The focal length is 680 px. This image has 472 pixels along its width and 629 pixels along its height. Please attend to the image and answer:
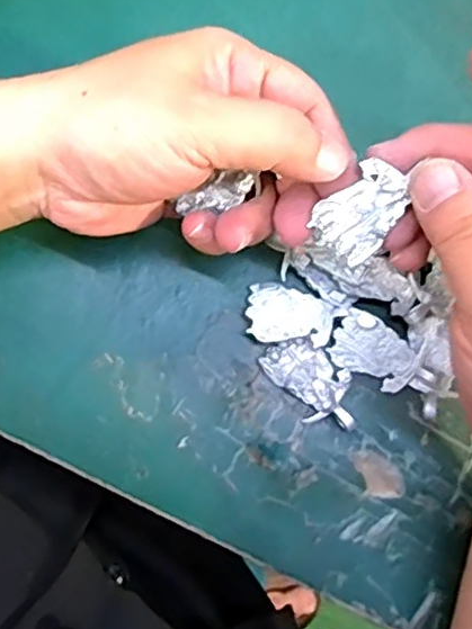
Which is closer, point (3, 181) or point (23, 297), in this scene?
point (3, 181)

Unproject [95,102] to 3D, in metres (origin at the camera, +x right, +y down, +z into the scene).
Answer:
(-0.043, -0.064, 0.197)

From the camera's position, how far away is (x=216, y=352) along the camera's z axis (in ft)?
0.905

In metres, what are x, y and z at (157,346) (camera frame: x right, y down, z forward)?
(-0.032, 0.012, 0.274)

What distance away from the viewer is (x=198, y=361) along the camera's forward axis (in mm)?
275

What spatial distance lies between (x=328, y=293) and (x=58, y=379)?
0.113 metres

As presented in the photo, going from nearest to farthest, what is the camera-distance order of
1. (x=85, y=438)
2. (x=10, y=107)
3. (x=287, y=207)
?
(x=10, y=107) → (x=287, y=207) → (x=85, y=438)

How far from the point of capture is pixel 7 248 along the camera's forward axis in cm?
27.5

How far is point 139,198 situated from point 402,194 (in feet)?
0.281

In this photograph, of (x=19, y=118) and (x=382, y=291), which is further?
(x=382, y=291)

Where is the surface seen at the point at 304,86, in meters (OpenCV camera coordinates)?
(0.023, -0.078, 0.227)

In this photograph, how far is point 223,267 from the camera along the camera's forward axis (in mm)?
279

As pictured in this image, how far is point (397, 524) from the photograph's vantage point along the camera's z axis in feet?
0.904

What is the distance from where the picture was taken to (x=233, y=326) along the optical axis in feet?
0.907

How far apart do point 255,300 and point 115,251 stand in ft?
0.200

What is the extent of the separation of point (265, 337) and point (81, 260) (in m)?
0.081

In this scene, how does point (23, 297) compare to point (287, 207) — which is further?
point (23, 297)

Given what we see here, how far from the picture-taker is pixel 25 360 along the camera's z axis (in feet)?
0.882

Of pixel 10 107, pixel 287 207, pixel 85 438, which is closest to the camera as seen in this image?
pixel 10 107

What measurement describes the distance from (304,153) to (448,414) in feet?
0.427

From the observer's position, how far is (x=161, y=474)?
27.0cm

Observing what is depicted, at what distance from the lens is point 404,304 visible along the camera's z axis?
10.82 inches

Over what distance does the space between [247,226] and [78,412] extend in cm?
10.2
